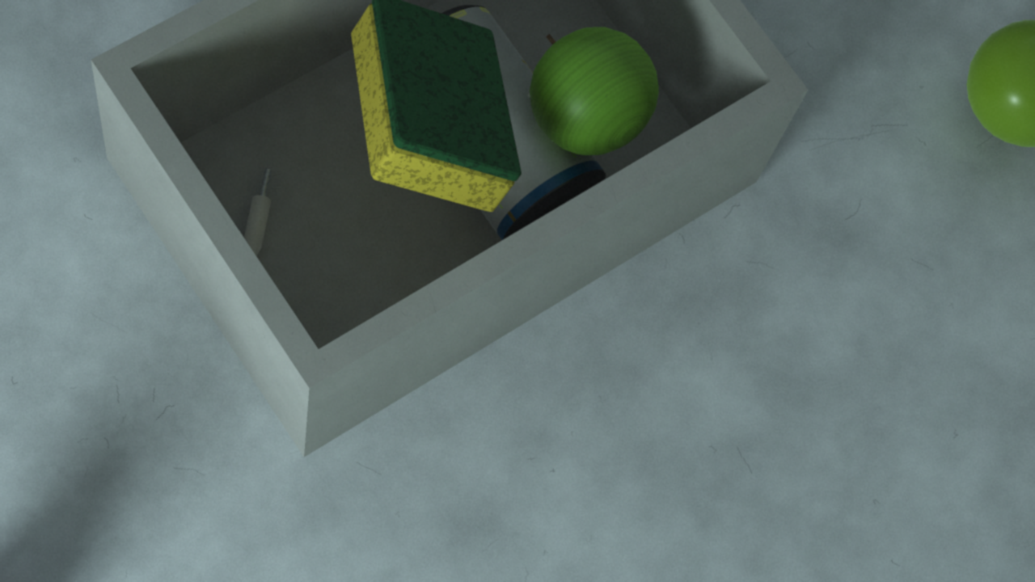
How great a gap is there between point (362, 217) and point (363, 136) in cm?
4.9

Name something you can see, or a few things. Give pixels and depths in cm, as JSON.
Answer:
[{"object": "plug", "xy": [258, 215], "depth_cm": 113.4}]

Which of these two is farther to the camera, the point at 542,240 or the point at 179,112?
the point at 179,112

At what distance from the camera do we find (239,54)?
3.614 feet

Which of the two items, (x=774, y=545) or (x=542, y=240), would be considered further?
(x=774, y=545)

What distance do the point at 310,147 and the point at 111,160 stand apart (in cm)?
10.8

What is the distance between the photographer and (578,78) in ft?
3.482

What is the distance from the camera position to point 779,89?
107.6 centimetres

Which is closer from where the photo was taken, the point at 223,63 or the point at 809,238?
the point at 223,63

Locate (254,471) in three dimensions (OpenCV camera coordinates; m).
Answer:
(-0.137, 0.094, 1.098)

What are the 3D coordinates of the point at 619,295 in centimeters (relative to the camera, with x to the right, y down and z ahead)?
(5.6, 0.2, 115.6)

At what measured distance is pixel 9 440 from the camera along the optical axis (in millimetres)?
1089

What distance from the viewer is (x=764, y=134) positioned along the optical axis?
110.4cm

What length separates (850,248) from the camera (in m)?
1.182

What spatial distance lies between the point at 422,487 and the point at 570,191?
0.568 feet

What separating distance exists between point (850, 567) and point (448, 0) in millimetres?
389

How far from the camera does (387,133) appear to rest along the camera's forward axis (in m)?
1.013

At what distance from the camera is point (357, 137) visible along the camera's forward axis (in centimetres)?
116.7
